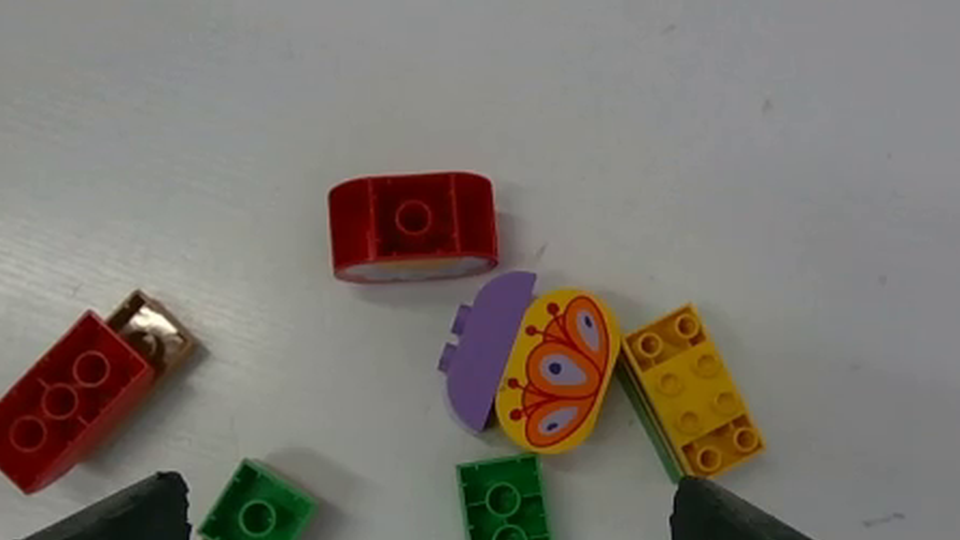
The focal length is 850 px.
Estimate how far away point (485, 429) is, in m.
0.342
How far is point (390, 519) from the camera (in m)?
0.338
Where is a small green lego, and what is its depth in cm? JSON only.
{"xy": [498, 489], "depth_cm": 32.4}
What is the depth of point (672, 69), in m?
0.362
